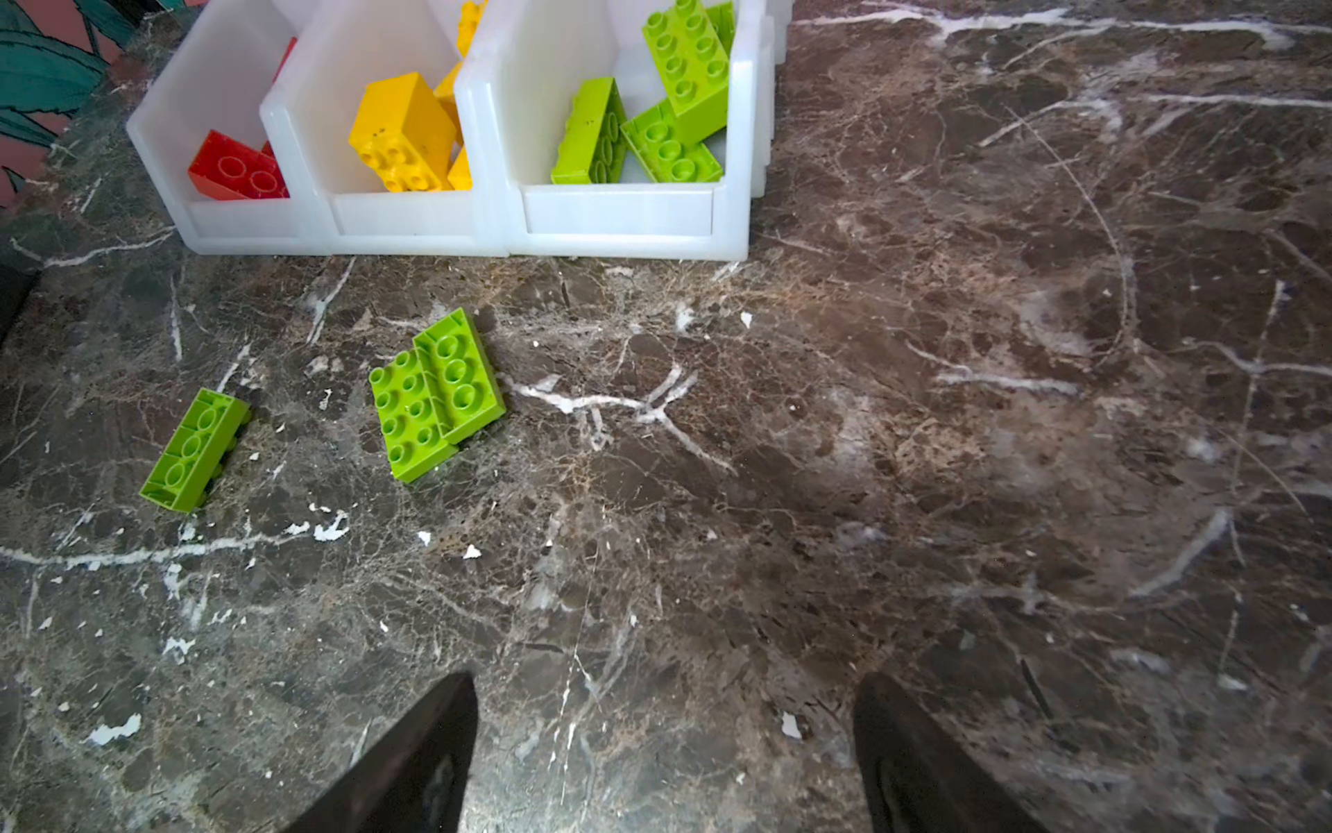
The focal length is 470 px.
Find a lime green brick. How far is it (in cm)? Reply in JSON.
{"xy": [594, 148], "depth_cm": 23.5}
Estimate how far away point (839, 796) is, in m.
0.155
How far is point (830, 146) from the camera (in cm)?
24.3
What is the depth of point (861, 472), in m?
0.187
